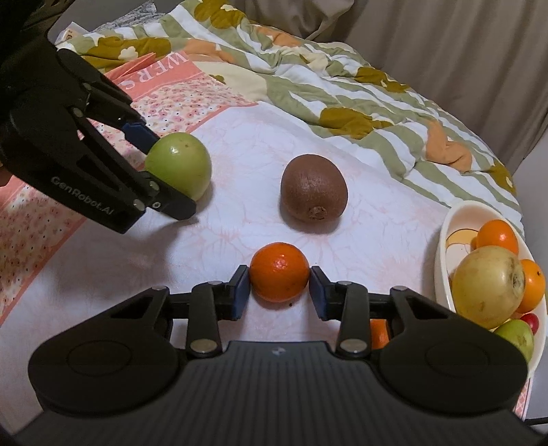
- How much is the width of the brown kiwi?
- About 5.0cm
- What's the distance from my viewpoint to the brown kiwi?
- About 18.0cm
